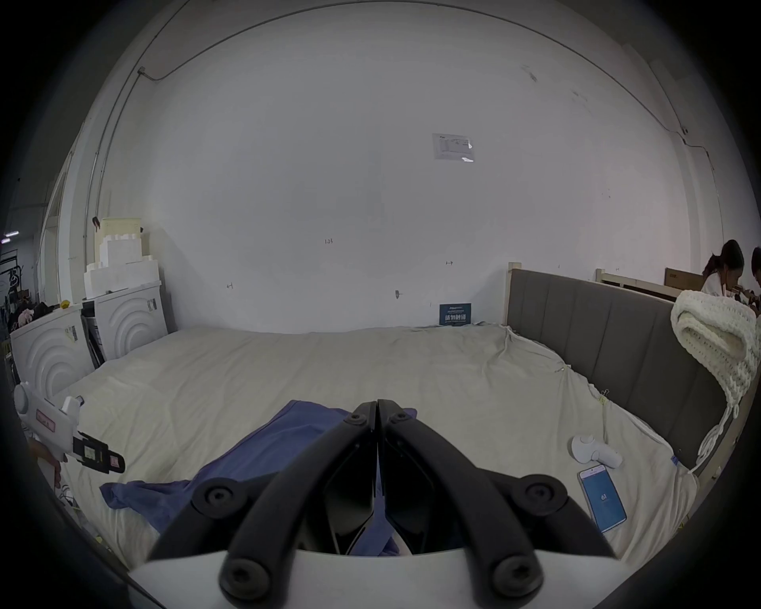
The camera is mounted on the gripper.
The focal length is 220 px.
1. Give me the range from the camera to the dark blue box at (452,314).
1.169 metres
